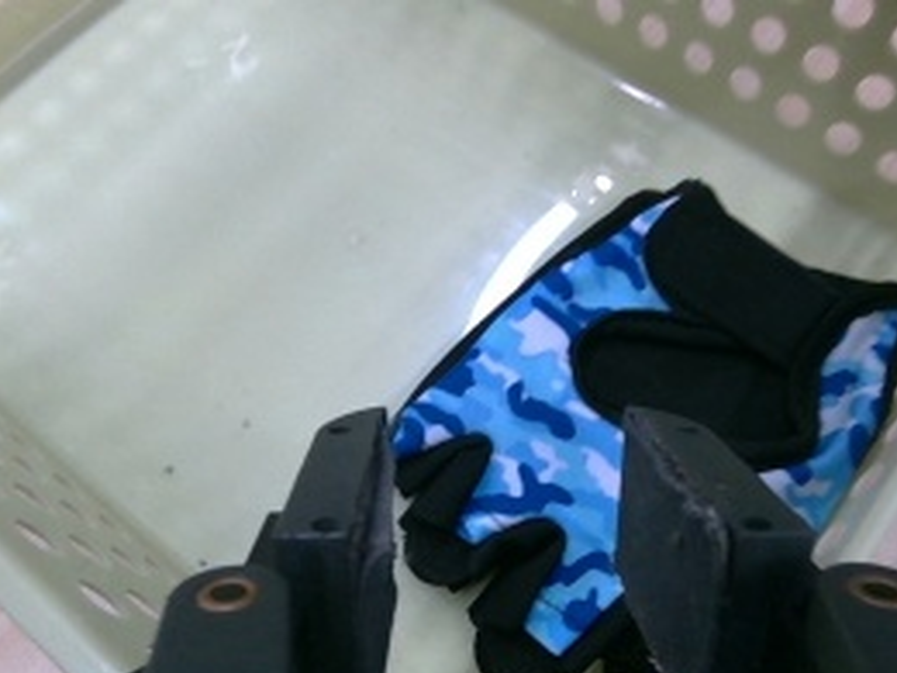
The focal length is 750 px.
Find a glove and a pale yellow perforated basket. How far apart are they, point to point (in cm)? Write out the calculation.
Glove: pixel (674, 319), depth ≈ 17.8 cm
Pale yellow perforated basket: pixel (122, 232), depth ≈ 21.8 cm
Offset in the image plane ≈ 15.2 cm
Depth offset = 21.8 - 17.8 = 4.0 cm
Total distance = √(offset in the image plane² + depth offset²) = √(15.2² + 4.0²) = 15.7 cm
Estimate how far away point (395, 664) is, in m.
0.174
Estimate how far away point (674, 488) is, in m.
0.083
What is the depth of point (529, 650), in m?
0.152
